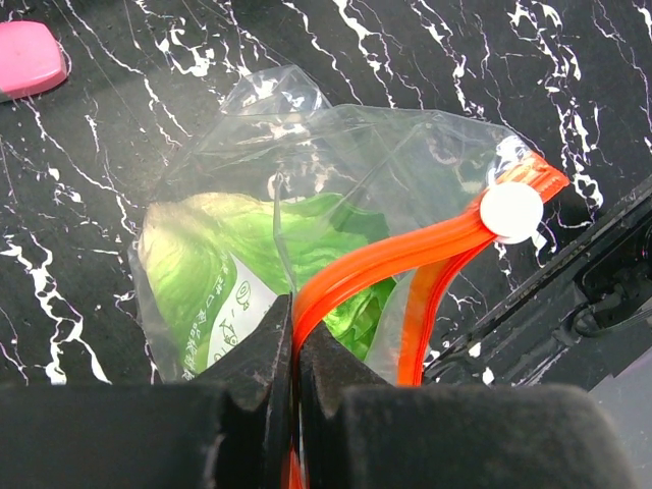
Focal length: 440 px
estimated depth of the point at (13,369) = 29.9 cm.
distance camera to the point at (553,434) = 3.2 cm.
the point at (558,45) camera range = 43.0 cm.
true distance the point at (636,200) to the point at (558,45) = 17.5 cm.
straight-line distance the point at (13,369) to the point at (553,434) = 36.7 cm.
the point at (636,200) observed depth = 46.2 cm.
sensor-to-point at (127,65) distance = 31.7 cm.
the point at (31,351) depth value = 30.2 cm.
